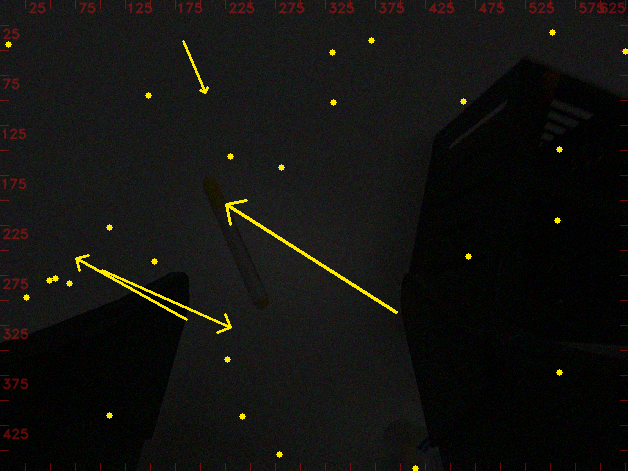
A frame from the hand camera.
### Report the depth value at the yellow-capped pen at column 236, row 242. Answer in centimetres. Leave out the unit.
33.6

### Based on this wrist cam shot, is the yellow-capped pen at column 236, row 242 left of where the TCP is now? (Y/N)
Y

